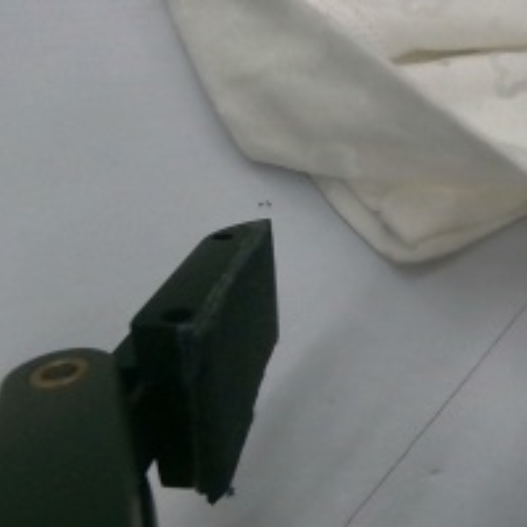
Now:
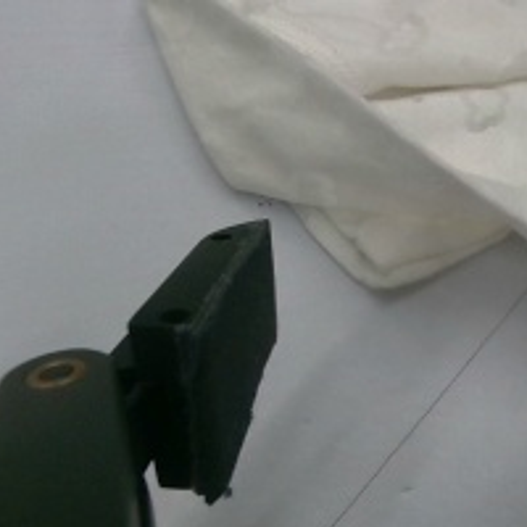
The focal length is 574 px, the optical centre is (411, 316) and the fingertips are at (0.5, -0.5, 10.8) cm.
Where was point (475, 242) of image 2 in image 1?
[506, 213]
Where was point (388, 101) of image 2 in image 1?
[414, 65]
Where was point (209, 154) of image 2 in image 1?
[225, 124]
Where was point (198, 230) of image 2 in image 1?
[213, 205]
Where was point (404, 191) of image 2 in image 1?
[431, 159]
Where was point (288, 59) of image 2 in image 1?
[308, 20]
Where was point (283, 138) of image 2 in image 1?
[303, 106]
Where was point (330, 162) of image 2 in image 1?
[353, 131]
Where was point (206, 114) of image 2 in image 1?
[222, 82]
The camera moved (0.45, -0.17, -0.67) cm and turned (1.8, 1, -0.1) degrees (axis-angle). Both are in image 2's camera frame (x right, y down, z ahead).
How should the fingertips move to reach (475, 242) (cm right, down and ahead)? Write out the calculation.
Match in image 1: (506, 213)
Lens distortion: small
Corrected for the turn = (506, 213) rotated by (-1.8, -1, 0.1) degrees = (495, 232)
Parallax in x = 495 - 475 = 20 px
Pixels from centre = 495 - 411 = 84 px
Depth = (focal length · move right - pixels from centre · move ahead) / parallax = (574 · 0.45 - 84 · (-0.67)) / 20 = (258.3 - (-56.28)) / 20 = 314.58 / 20 = 15.7 cm
Right of the camera = (x - centre x) · depth / focal length = (475 - 411) · 15.7 / 574 = 1.8 cm
Down from the camera = (y - centre y) · depth / focal length = (242 - 316) · 15.7 / 574 = -2.0 cm
Offset = (right, down, depth) - fingertips = (1.8, -2.0, 15.7) - (0.5, -0.5, 10.8) = (1.3, -1.5, 4.9) cm
Would closing now pinch that exact spot? no
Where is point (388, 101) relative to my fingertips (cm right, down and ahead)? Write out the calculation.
Match in image 1: (414, 65)
Lens distortion: small
Corrected for the turn = (414, 65) rotated by (-1.8, -1, 0.1) degrees = (404, 86)
Parallax in x = 404 - 388 = 16 px
Pixels from centre = 404 - 411 = -7 px
Depth = (focal length · move right - pixels from centre · move ahead) / parallax = (574 · 0.45 - (-7) · (-0.67)) / 16 = (258.3 - 4.69) / 16 = 253.61 / 16 = 15.9 cm
Right of the camera = (x - centre x) · depth / focal length = (388 - 411) · 15.9 / 574 = -0.6 cm
Down from the camera = (y - centre y) · depth / focal length = (101 - 316) · 15.9 / 574 = -6.0 cm
Offset = (right, down, depth) - fingertips = (-0.6, -6.0, 15.9) - (0.5, -0.5, 10.8) = (-1.1, -5.5, 5.1) cm
Would closing now pinch that exact spot? no
